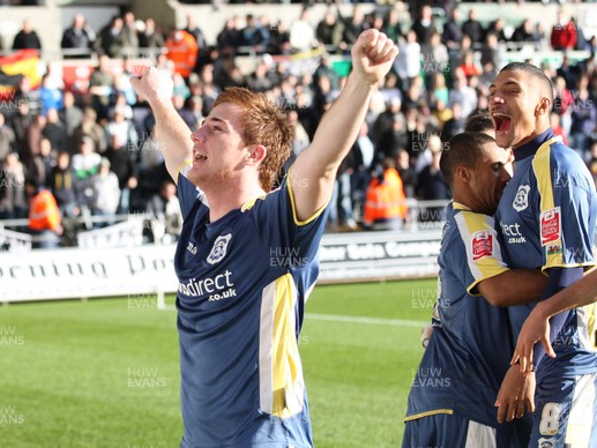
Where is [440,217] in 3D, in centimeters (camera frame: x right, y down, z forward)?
(272, -12, 2345)

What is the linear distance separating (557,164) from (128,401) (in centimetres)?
718

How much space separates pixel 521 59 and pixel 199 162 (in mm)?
24360

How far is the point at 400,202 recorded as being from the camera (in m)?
22.5

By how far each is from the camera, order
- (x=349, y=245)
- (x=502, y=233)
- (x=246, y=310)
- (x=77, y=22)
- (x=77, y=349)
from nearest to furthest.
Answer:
(x=246, y=310), (x=502, y=233), (x=77, y=349), (x=349, y=245), (x=77, y=22)

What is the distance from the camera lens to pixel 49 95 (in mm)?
23232

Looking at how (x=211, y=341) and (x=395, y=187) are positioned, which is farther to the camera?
(x=395, y=187)

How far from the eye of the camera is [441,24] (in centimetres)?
2964

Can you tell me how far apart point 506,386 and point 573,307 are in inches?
16.5

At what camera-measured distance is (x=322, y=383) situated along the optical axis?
1205 centimetres

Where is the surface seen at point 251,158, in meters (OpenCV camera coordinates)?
(-0.18, -0.25, 4.71)

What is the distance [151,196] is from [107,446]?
41.6 ft

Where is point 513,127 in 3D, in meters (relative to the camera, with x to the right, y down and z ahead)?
(0.93, -0.42, 5.29)

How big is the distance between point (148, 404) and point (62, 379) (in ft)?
5.55

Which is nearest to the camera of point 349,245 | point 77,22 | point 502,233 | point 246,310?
point 246,310

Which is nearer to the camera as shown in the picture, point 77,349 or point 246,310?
point 246,310

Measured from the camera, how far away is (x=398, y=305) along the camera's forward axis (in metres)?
18.3

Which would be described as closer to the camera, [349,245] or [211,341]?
[211,341]

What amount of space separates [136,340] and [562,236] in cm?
1096

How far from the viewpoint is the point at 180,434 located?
996 cm

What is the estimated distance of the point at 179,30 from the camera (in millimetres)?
27014

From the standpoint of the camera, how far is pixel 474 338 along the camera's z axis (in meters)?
5.25

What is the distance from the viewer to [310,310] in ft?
59.1
